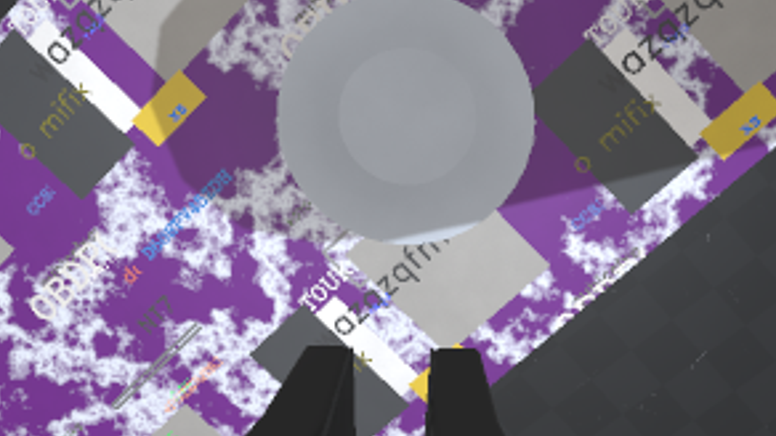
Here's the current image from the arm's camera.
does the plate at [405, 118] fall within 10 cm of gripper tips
no
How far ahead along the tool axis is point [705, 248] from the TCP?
27.0 cm.
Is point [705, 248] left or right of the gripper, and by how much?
Best guess: 16.3 cm right.
